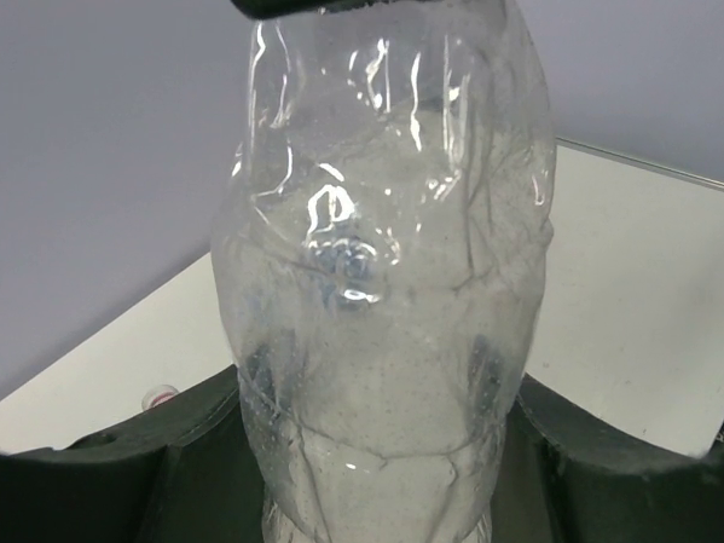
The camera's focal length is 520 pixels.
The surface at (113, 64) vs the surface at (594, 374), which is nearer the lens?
the surface at (594, 374)
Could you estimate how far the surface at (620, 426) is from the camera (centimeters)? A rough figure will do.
about 51 cm
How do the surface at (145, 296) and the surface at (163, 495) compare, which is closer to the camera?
the surface at (163, 495)
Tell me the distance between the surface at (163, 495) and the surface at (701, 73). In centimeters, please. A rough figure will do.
about 88 cm
